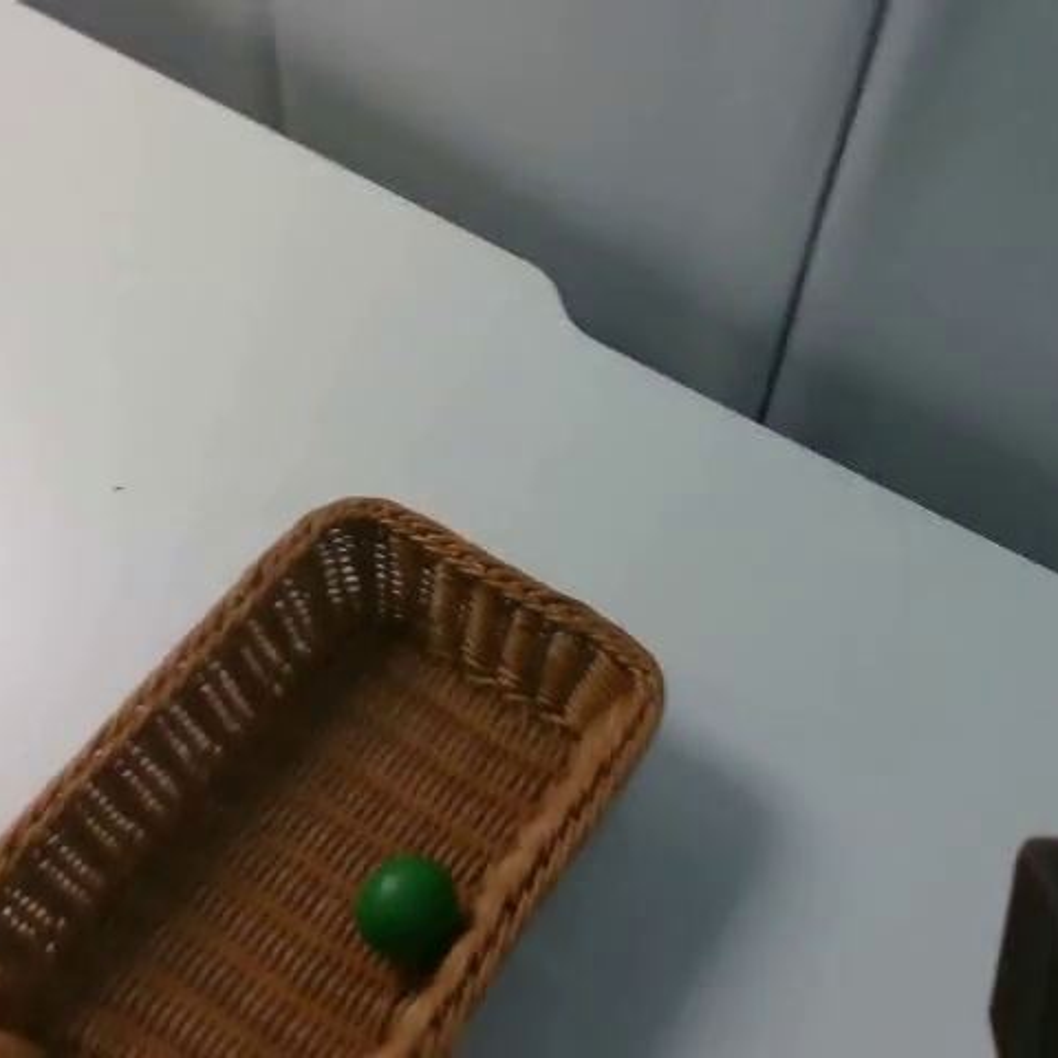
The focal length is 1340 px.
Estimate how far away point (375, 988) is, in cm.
56.4
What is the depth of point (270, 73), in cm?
90.1
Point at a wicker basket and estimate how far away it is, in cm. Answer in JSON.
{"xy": [384, 695], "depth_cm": 63.9}
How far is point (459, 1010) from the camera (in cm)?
50.3
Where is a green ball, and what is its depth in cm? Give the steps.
Position in the image: (408, 913)
Opposite edges: (379, 952), (442, 867)
Span in the image = √((442 − 379)² + (952 − 867)²) = 106 px
Actual span ≈ 4.1 cm
Depth = focal length × actual span / span in the image = 1340 × 4.1 / 106 = 51.8 cm
